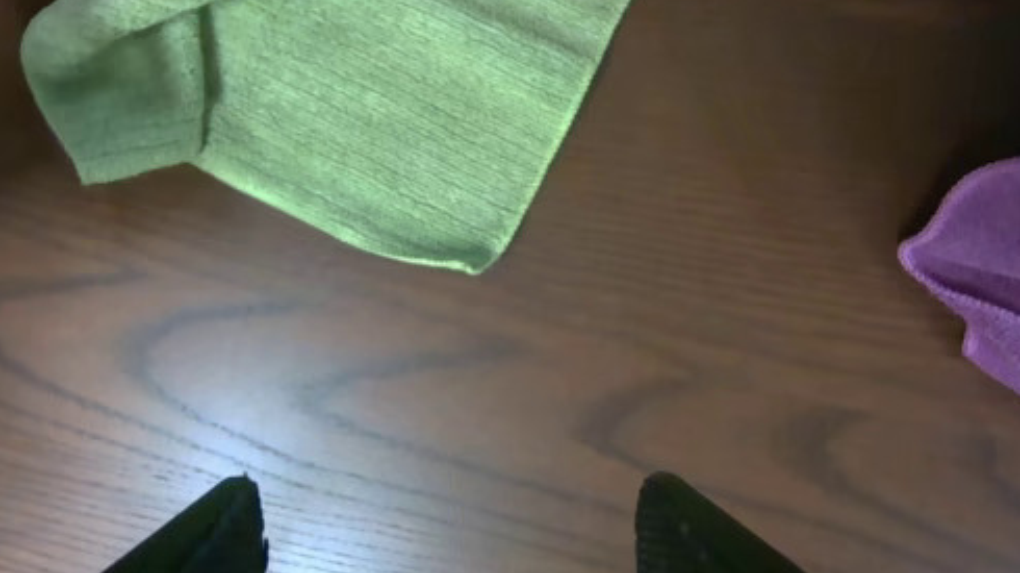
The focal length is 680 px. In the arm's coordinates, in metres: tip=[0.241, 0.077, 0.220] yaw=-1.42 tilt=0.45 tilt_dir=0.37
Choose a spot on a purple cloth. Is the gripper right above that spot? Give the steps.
Purple cloth: pixel (1010, 257)
Spot straight below the gripper: (492, 356)
Offset right in the image ≈ 0.214 m
Offset up in the image ≈ 0.047 m
Image right, in the arm's axes = (cos(yaw), sin(yaw)) = (cos(-1.42), sin(-1.42)) = (0.150, -0.989)
Image up, in the arm's axes = (-sin(yaw), cos(yaw)) = (0.989, 0.150)
Move = offset right * image right + offset up * image up = 0.214 * (0.150, -0.989) + 0.047 * (0.989, 0.150) = (0.079, -0.205) m
New position = tip + move = (0.241, 0.077) + (0.079, -0.205) = (0.320, -0.128) m
Length of the move = sqrt(0.079^2 + (-0.205)^2) = 0.220 m
Lined up (within 0.02 m)? 0.220 >= 0.02, so no
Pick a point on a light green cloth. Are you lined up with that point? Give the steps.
Light green cloth: pixel (344, 53)
Spot straight below the gripper: (492, 356)
Offset right in the image ≈ -0.073 m
Offset up in the image ≈ 0.147 m
Image right, in the arm's axes = (cos(yaw), sin(yaw)) = (cos(-1.42), sin(-1.42)) = (0.150, -0.989)
Image up, in the arm's axes = (-sin(yaw), cos(yaw)) = (0.989, 0.150)
Move = offset right * image right + offset up * image up = -0.073 * (0.150, -0.989) + 0.147 * (0.989, 0.150) = (0.134, 0.094) m
New position = tip + move = (0.241, 0.077) + (0.134, 0.094) = (0.375, 0.171) m
Length of the move = sqrt(0.134^2 + 0.094^2) = 0.164 m
Lined up (within 0.02 m)? 0.164 >= 0.02, so no
